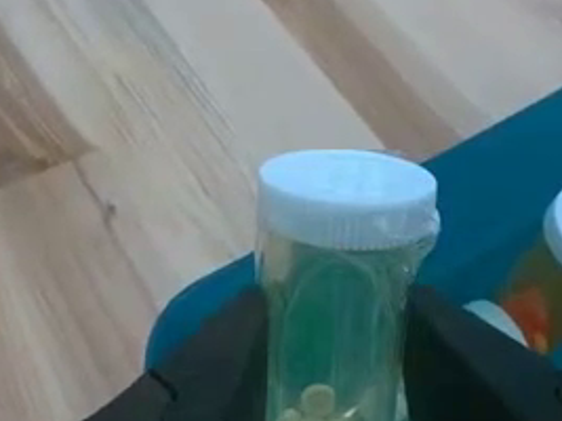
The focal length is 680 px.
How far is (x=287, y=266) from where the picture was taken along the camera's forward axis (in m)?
0.098

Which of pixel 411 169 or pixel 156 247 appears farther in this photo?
pixel 156 247

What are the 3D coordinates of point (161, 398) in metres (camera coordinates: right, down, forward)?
(-0.012, 0.019, 0.068)

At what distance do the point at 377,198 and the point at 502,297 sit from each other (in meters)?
0.104

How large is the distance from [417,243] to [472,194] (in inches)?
3.14

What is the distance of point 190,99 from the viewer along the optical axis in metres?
0.248

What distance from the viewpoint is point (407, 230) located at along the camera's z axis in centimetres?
9.4

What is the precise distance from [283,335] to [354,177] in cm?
2.6

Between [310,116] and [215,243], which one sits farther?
[310,116]

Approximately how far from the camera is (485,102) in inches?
10.40

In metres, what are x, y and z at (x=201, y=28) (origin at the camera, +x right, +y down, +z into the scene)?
(-0.032, -0.072, 0.269)

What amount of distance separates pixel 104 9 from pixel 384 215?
0.211 meters

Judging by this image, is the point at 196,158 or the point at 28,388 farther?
the point at 196,158

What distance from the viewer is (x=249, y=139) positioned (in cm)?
24.1

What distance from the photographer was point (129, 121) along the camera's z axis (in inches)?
9.42

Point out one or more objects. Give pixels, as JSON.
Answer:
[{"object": "clear pill bottle", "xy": [335, 342]}]

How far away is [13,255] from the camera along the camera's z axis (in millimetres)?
206

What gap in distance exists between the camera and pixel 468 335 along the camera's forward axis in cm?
8.7
